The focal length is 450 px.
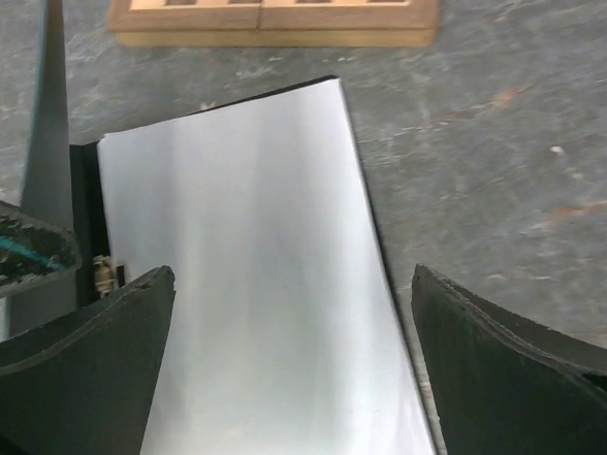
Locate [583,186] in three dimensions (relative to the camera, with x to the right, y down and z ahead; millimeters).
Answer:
(205, -30, 328)

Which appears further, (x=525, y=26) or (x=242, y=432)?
(x=525, y=26)

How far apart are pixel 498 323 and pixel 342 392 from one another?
245 millimetres

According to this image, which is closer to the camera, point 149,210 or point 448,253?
point 448,253

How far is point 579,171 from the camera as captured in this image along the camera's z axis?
0.330m

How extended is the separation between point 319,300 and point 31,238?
0.229 metres

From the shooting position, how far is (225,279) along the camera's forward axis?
0.349m

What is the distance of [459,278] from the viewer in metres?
0.325

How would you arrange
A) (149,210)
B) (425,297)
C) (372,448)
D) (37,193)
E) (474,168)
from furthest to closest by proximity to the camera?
(149,210) → (474,168) → (372,448) → (37,193) → (425,297)

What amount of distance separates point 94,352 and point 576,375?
8.7cm

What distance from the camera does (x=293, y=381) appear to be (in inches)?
12.80

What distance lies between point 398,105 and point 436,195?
0.265 feet

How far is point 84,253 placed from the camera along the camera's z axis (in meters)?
0.370

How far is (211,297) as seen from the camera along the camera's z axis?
34.8cm

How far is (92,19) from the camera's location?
427 millimetres

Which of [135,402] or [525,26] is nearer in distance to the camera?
[135,402]

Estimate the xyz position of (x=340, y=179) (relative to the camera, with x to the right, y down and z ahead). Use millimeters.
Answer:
(29, -38, 354)

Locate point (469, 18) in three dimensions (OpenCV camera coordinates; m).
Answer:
(0.138, -0.175, 0.371)

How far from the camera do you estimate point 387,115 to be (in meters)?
0.362

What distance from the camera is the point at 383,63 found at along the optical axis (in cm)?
37.2

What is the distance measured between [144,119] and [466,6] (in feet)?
0.961

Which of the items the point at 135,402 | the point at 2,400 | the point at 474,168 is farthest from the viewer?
the point at 474,168

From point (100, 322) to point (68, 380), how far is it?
0.016 metres
